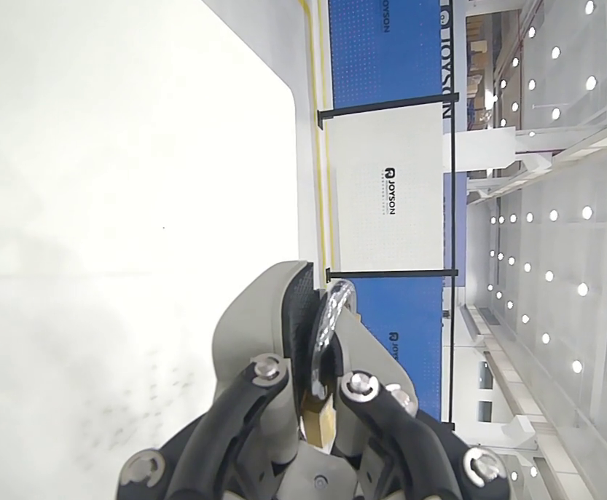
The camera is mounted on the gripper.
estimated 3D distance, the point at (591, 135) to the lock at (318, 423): 570 cm
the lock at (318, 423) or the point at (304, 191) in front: The lock at (318, 423)
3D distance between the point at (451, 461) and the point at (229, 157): 43 cm
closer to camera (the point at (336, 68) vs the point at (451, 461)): The point at (451, 461)
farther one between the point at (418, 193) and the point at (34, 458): The point at (418, 193)
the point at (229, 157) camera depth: 45 cm
